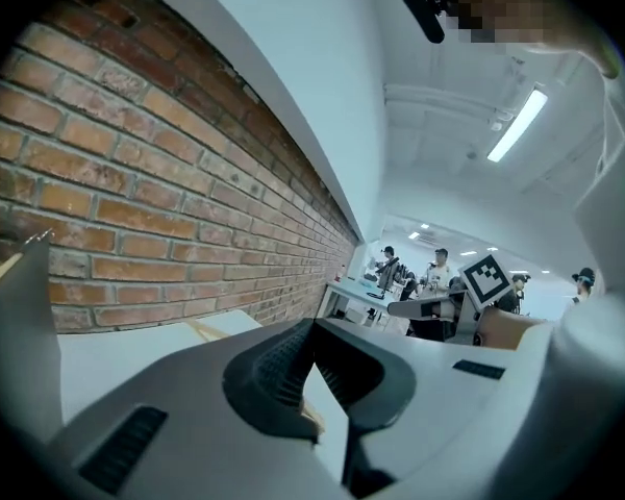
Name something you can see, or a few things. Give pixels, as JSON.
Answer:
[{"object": "hanger", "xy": [208, 332]}]

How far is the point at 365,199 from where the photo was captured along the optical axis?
1461 mm

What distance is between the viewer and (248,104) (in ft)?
1.07

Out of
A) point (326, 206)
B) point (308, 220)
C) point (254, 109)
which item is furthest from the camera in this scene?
point (326, 206)

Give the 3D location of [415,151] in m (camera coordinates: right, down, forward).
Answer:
(1.694, -1.601, 2.045)

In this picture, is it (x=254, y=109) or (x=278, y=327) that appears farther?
(x=254, y=109)

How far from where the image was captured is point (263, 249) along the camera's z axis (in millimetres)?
616

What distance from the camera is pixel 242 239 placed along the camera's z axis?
50.2 cm

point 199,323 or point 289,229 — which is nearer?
point 199,323

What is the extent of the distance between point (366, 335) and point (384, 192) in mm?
3089

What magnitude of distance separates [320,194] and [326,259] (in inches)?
26.48

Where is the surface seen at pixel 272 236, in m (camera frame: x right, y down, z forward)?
(-0.169, -0.054, 0.646)

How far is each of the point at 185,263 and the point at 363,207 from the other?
1485 mm

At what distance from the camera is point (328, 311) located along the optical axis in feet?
7.87

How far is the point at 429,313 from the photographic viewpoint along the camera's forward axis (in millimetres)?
196

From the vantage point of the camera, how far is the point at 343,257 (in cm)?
204.2

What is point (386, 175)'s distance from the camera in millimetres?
2611

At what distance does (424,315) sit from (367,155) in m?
1.25
